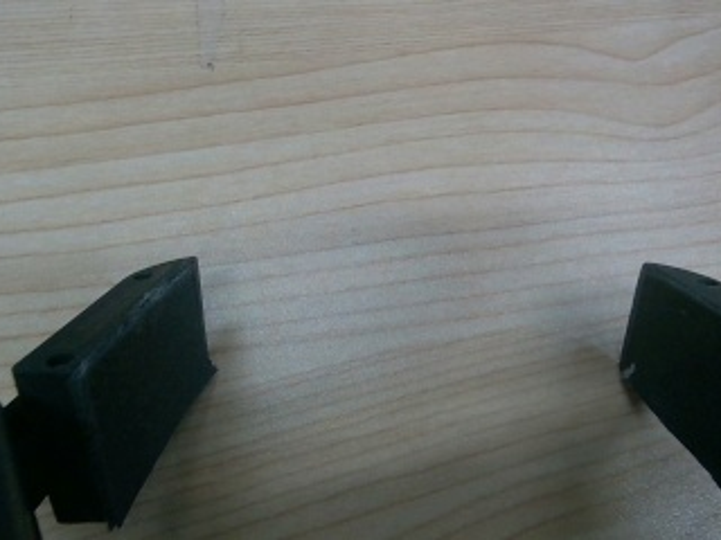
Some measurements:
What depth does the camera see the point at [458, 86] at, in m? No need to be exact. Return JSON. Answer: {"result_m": 0.13}
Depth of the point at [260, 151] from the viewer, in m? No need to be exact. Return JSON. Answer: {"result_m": 0.12}
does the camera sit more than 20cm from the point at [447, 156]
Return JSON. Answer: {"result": false}
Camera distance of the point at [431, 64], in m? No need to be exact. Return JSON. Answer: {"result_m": 0.14}
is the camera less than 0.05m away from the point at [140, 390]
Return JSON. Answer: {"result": false}
